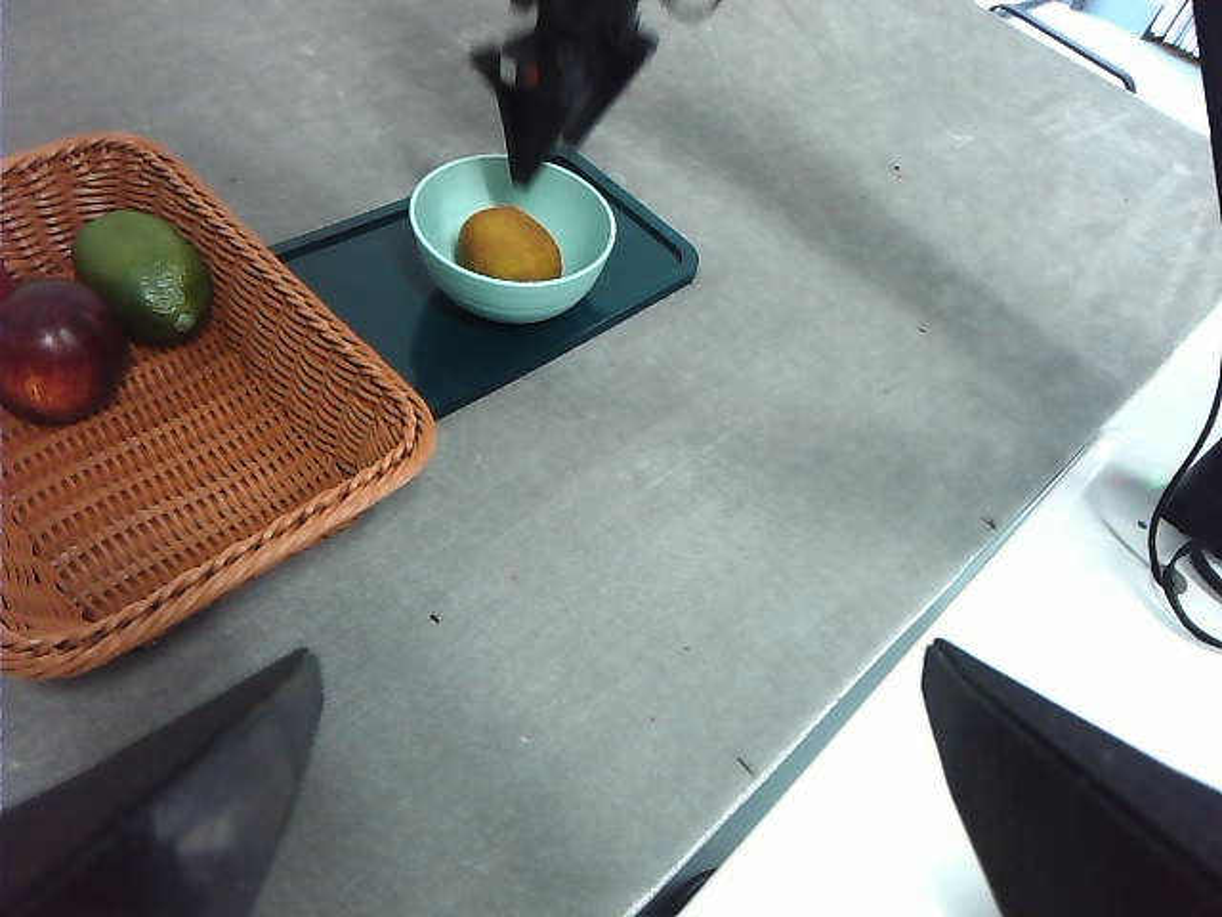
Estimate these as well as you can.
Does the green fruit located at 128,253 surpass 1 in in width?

Yes.

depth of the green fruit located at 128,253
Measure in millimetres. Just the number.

433

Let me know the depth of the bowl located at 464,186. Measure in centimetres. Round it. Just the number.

54

